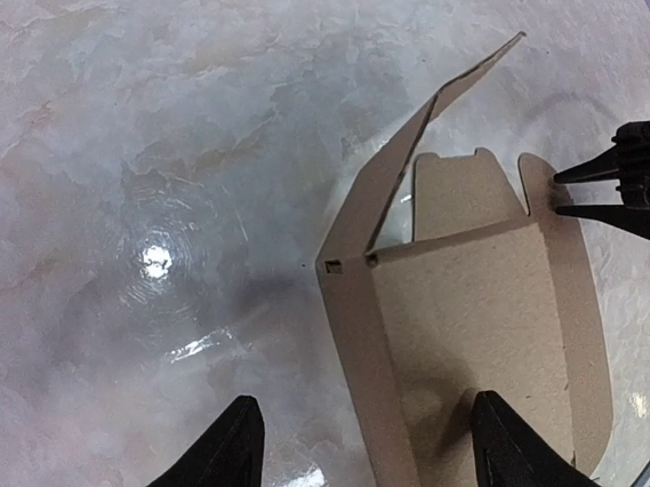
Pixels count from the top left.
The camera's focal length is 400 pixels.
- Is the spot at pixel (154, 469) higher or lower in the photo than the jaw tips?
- Lower
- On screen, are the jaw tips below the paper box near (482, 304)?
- Yes
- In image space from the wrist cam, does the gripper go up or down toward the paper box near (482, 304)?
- Up
